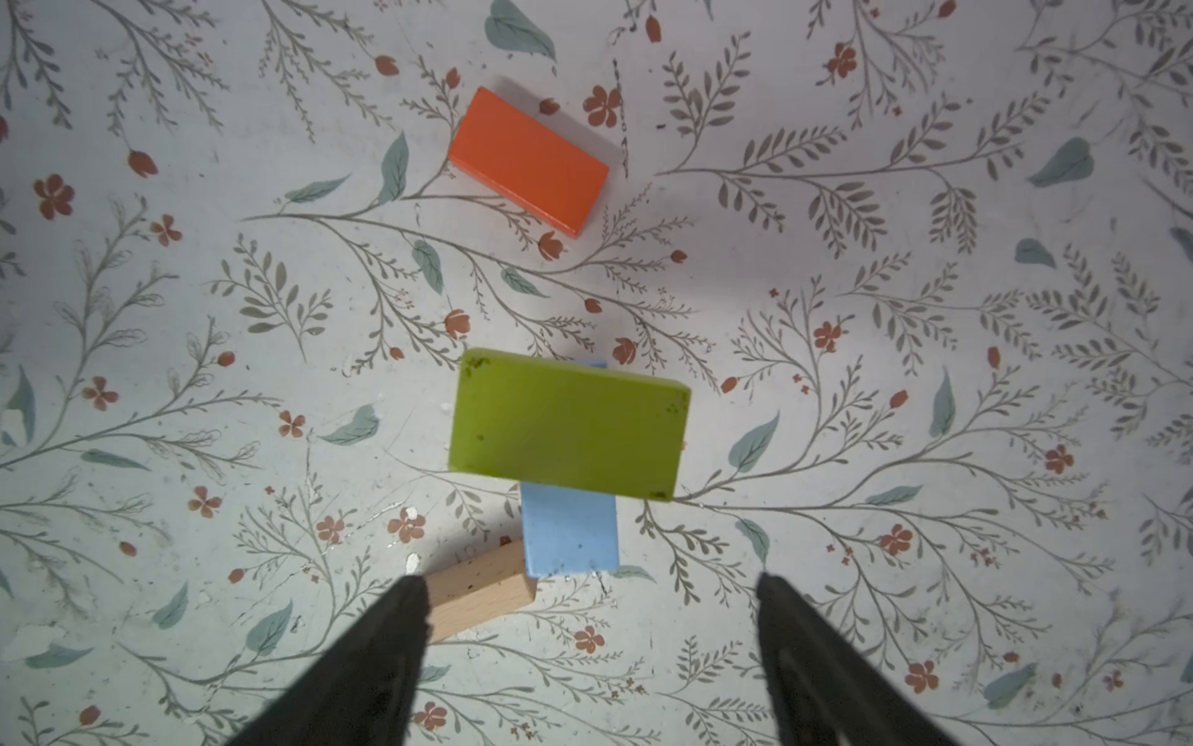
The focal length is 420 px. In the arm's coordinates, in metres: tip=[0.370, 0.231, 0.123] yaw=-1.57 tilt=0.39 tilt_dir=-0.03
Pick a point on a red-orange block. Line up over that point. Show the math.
Red-orange block: at (507, 151)
Going straight down, the gripper lands at: (586, 535)
Error right in the image ≈ -0.031 m
Error up in the image ≈ 0.124 m
Image right, in the arm's axes = (cos(yaw), sin(yaw)) = (cos(-1.57), sin(-1.57)) = (0.001, -1.000)
Image up, in the arm's axes = (-sin(yaw), cos(yaw)) = (1.000, 0.001)
Move = error right × image right + error up × image up = -0.031 × (0.001, -1.000) + 0.124 × (1.000, 0.001) = (0.124, 0.031) m
New position = tip + move = (0.370, 0.231) + (0.124, 0.031) = (0.494, 0.262) m
Distance to move = √(0.124² + 0.031²) = 0.128 m
Lined up before moving (within 0.02 m)? 0.128 ≥ 0.02, so no
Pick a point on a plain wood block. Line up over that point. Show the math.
Plain wood block: at (482, 589)
Going straight down, the gripper lands at: (586, 535)
Error right in the image ≈ -0.042 m
Error up in the image ≈ -0.044 m
Image right, in the arm's axes = (cos(yaw), sin(yaw)) = (cos(-1.57), sin(-1.57)) = (0.001, -1.000)
Image up, in the arm's axes = (-sin(yaw), cos(yaw)) = (1.000, 0.001)
Move = error right × image right + error up × image up = -0.042 × (0.001, -1.000) + (-0.044) × (1.000, 0.001) = (-0.044, 0.042) m
New position = tip + move = (0.370, 0.231) + (-0.044, 0.042) = (0.326, 0.273) m
Distance to move = √((-0.044)² + 0.042²) = 0.061 m
Lined up before moving (within 0.02 m)? 0.061 ≥ 0.02, so no
